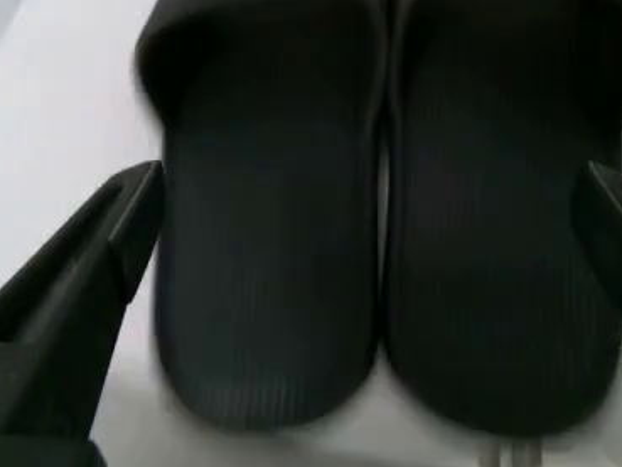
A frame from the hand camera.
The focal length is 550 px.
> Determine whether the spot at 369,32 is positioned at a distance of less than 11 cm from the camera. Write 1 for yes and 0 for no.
0
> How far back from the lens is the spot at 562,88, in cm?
About 18.0 cm.
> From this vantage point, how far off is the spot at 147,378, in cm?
About 18.4 cm.
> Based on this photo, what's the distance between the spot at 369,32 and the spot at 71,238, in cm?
About 12.6 cm.
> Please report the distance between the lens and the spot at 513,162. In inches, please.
About 6.8 in.
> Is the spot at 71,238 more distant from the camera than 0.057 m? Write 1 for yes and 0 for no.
1
